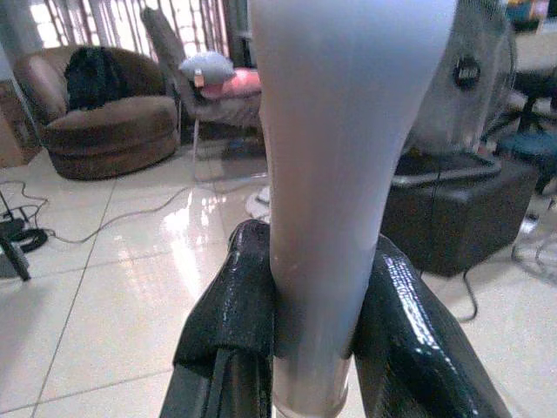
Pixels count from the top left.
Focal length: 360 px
Question: Does pixel x=313, y=317 or pixel x=5, y=257 sit farther from the camera?
[A] pixel x=313, y=317 [B] pixel x=5, y=257
Answer: [B] pixel x=5, y=257

Question: Of the two, pixel x=23, y=394 and pixel x=336, y=366, which one is farther back?
[A] pixel x=23, y=394 [B] pixel x=336, y=366
Answer: [A] pixel x=23, y=394

Question: Straight-line distance, pixel x=313, y=317 to pixel x=336, y=366?
[A] 0.040 m [B] 0.129 m [C] 0.022 m [D] 0.072 m
Answer: [C] 0.022 m

Question: Could you estimate how far pixel x=520, y=192 is from the camera?
[A] 0.612 m [B] 0.351 m [C] 1.067 m [D] 1.861 m
Answer: [C] 1.067 m

Question: Please verify whether the lens is less than 2 m from pixel x=518, y=178.
[A] No [B] Yes
Answer: [B] Yes

Question: From where this photo was taken, how far away is pixel x=480, y=78?
[A] 0.455 m [B] 0.934 m
Answer: [B] 0.934 m

